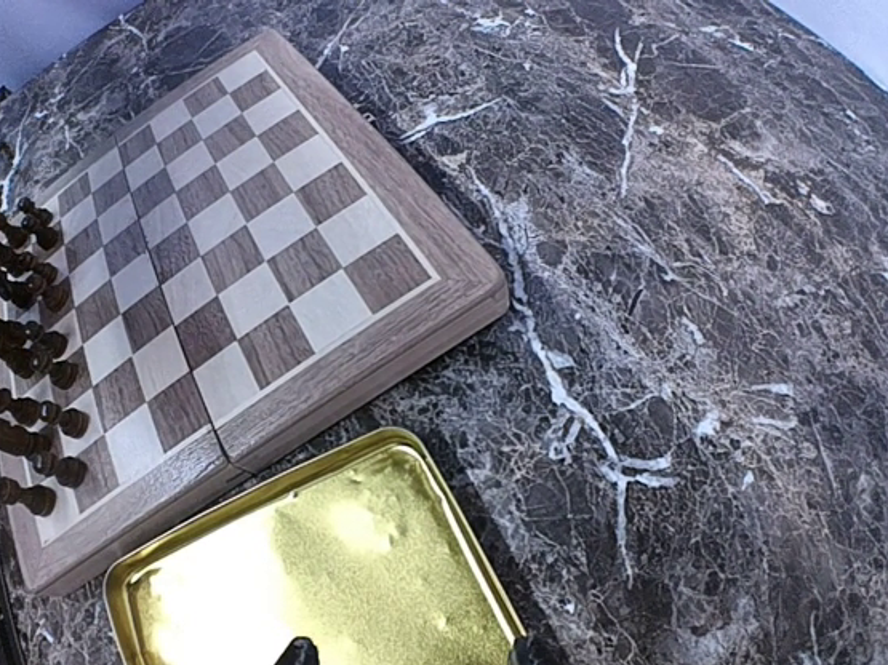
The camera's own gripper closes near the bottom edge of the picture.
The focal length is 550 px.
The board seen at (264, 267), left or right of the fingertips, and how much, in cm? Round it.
7 cm left
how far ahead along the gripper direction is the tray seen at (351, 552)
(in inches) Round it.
4 in
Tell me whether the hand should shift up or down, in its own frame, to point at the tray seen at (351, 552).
down
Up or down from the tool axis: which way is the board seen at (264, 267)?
up
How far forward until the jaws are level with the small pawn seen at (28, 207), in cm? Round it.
26 cm
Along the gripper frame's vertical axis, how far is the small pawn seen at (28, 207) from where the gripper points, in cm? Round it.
7 cm up
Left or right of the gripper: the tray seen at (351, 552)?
left
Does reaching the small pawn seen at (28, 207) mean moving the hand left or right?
left
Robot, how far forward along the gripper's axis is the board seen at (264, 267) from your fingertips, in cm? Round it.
19 cm
